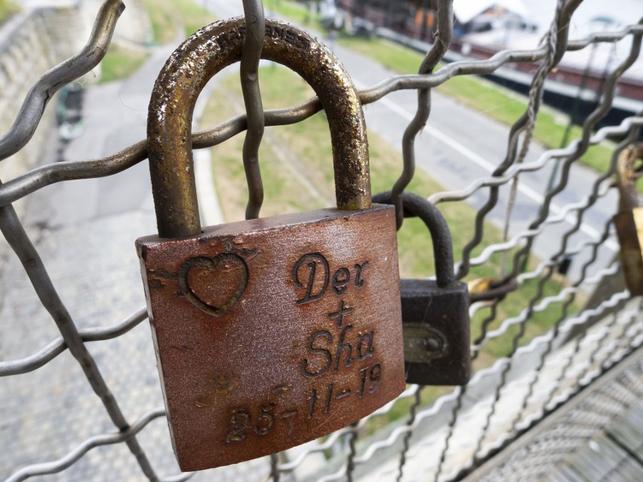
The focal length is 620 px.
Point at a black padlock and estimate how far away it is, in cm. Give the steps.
Location: (435, 308)
Endpoints: (423, 198), (442, 383)
Size in the image = sqrt((442 - 423)^2 + (383 - 198)^2) = 186 px
Actual size ≈ 4.9 cm
Depth = focal length * actual size / size in the image = 620 * 4.9 / 186 = 16.3 cm
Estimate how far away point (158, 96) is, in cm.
11.0
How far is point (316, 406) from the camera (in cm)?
13.4
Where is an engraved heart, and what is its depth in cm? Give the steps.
Location: (213, 282)
Endpoints: (180, 287), (247, 275)
Size in the image = sqrt((247 - 180)^2 + (287 - 275)^2) = 68 px
Actual size ≈ 1.3 cm
Depth = focal length * actual size / size in the image = 620 * 1.3 / 68 = 11.9 cm
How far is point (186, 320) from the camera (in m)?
0.12
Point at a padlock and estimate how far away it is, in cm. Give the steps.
Location: (269, 278)
Endpoints: (238, 18), (280, 448)
Size in the image = sqrt((280 - 238)^2 + (448 - 18)^2) = 432 px
Actual size ≈ 8.7 cm
Depth = focal length * actual size / size in the image = 620 * 8.7 / 432 = 12.5 cm
